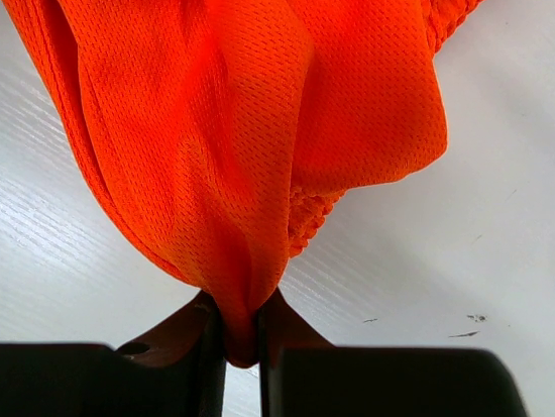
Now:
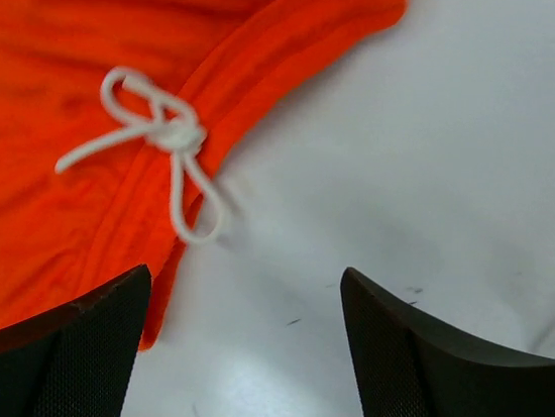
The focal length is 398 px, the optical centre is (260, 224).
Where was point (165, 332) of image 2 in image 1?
hidden
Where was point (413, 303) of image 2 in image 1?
[472, 332]
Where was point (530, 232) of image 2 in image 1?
out of view
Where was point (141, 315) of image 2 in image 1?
on the gripper
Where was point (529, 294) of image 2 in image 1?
out of view
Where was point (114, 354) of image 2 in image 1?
on the gripper
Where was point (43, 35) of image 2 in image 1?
out of view
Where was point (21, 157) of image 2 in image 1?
out of view
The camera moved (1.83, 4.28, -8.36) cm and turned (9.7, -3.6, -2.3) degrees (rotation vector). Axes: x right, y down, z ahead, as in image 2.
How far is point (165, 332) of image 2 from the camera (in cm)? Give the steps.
Same point in image 1: hidden, so can't triangulate
Estimated depth ≈ 27.5 cm
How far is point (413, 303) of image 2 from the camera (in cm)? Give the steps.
Same point in image 1: (472, 332)
Lens distortion: small
Without the rotation = (472, 332) rotated by (-9.7, 3.6, 2.3) degrees = (515, 425)
Shift in y = 425 − 303 = 122 px
Pixels from centre = 425 − 224 = 201 px
Depth = (focal length × move down − pixels from centre × move ahead) ÷ shift = (398 × 4.28 − 201 × (-8.36)) ÷ 122 = (1703.44 − (-1680.36)) ÷ 122 = 3383.8 ÷ 122 = 27.7 cm
